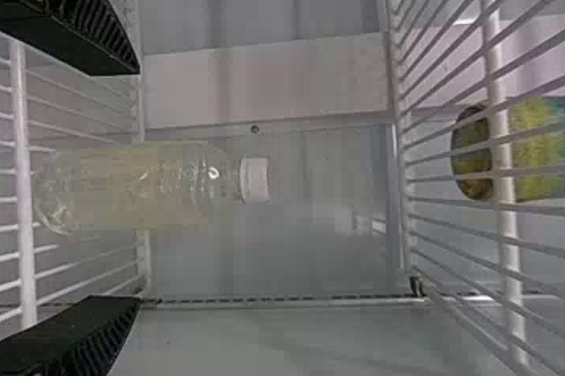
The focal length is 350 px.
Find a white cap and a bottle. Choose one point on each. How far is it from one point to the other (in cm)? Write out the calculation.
White cap: pixel (254, 188), depth: about 22.5 cm
Bottle: pixel (161, 184), depth: about 22.0 cm
Difference across the image: about 5.9 cm
Depth difference = 22.5 - 22.0 = 0.5 cm
Total distance = sqrt(difference across the image^2 + depth difference^2) = sqrt(5.9^2 + 0.5^2) = 5.9 cm
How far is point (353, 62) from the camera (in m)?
0.36
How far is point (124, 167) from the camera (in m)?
0.22
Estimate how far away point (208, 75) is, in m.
0.38
